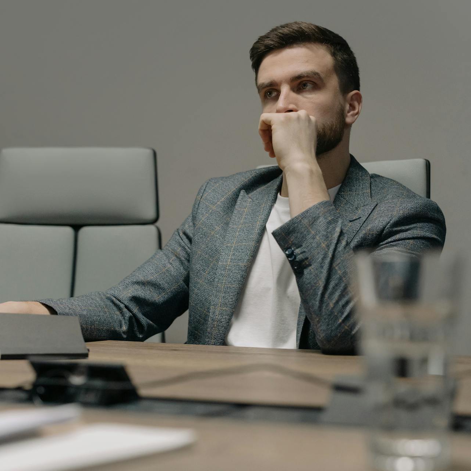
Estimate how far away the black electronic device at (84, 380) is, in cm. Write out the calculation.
Edges: (32, 383), (137, 389)
Real size ≈ 9.3 cm
Size in pixels = √((137 − 32)² + (389 − 383)²) = 105 px
Focal length ≈ 610 px
Distance = focal length × real size / size in pixels = 610 × 9.3 / 105 = 54.0 cm
